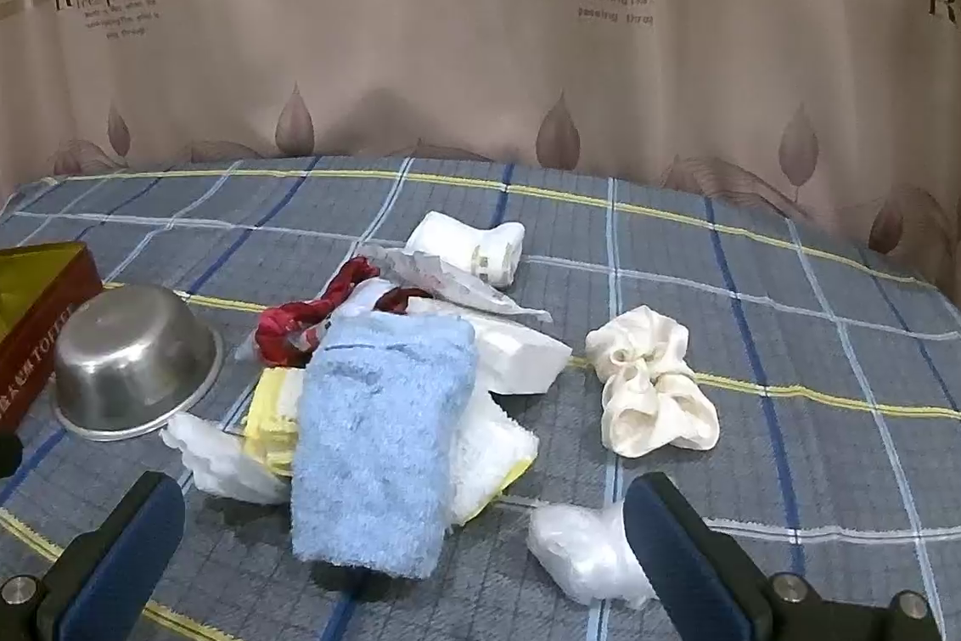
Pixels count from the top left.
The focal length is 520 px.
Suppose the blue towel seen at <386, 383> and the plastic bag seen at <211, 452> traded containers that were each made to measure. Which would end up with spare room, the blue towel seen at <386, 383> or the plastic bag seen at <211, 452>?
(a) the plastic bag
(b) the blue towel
a
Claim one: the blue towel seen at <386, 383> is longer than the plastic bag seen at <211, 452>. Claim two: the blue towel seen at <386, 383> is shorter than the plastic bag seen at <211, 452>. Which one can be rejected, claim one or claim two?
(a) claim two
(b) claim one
a
